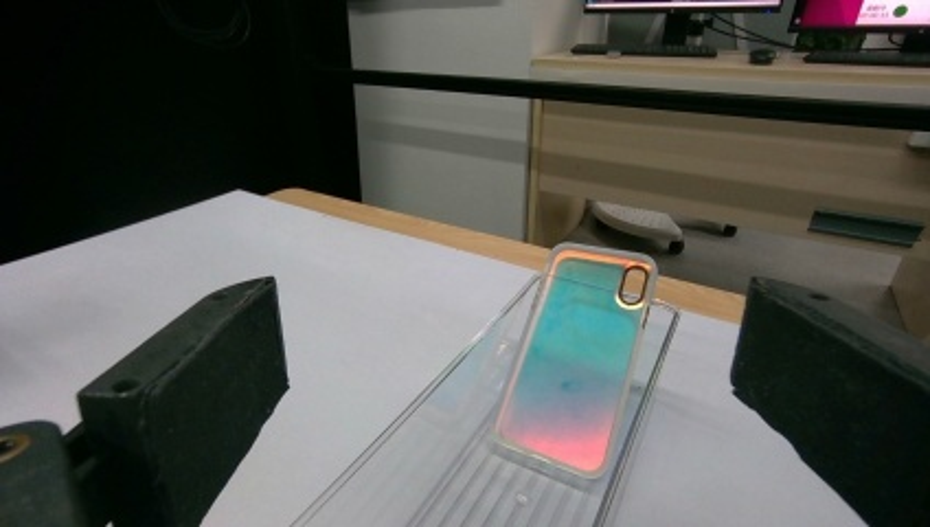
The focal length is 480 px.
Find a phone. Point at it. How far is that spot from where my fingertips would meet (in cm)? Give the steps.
Where the fingertips would meet: at (501, 290), depth ~ 11.2 cm
Phone: at (588, 288), depth ~ 32.3 cm
Ahead = object depth - fingertip depth = 32.3 - 11.2 = 21.1 cm
Right of the fingertips ~ 7.6 cm
Down from the fingertips ~ 1.1 cm
Total distance = sqrt(ahead**2 + right**2 + down**2) = sqrt(21.1**2 + 7.6**2 + 1.1**2) = 22.5 cm
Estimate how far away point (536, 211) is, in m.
1.67
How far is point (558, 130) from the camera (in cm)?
149.9
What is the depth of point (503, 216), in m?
1.71
